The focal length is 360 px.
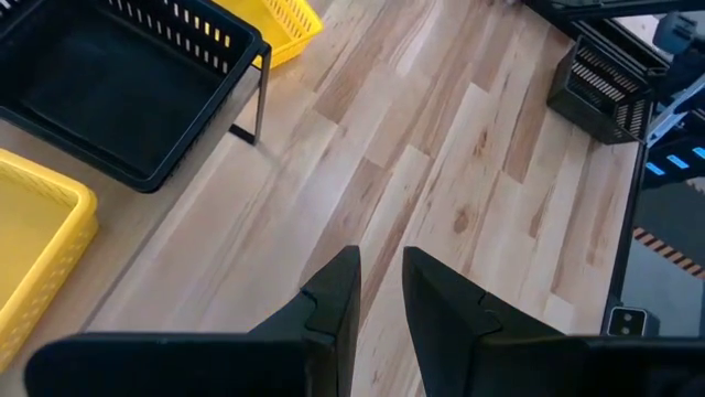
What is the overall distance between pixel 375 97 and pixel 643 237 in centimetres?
203.4

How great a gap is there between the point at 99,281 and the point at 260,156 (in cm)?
23.0

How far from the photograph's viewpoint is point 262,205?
1.312ft

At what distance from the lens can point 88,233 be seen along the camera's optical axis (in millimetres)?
195

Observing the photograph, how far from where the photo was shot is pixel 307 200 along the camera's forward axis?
0.417 metres

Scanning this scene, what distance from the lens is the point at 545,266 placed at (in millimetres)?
492

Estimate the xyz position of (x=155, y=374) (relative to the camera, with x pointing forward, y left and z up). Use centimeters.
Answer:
(3.5, 2.0, -1.7)

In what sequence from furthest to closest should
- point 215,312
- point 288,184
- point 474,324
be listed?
point 288,184 → point 215,312 → point 474,324

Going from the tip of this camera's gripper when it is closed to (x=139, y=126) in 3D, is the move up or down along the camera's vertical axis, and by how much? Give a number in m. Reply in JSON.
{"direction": "up", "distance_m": 0.071}

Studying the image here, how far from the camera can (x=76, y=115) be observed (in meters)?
0.231

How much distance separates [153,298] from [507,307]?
36.8 cm

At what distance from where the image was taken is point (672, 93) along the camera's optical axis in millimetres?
614

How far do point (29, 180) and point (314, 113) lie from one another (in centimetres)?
30.3

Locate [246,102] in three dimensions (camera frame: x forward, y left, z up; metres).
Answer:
(0.268, 0.082, 0.075)

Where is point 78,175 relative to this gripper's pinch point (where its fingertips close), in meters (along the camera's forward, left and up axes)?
(0.107, 0.180, 0.035)

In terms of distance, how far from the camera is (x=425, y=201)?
461mm

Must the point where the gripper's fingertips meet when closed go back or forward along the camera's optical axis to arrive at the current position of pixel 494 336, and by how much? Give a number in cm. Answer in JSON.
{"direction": "back", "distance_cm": 5.3}

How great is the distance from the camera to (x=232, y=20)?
0.752 feet

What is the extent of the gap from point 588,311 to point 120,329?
0.574m

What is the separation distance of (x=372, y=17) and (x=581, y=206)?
0.419 meters

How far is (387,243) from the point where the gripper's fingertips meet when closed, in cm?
32.5

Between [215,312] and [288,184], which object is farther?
[288,184]

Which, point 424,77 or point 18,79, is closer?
point 18,79

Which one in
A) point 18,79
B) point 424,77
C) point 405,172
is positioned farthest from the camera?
point 424,77

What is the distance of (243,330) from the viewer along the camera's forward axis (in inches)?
14.33

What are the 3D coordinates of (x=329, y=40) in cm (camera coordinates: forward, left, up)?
(47.7, 3.4, 21.7)

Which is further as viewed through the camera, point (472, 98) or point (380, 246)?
point (472, 98)
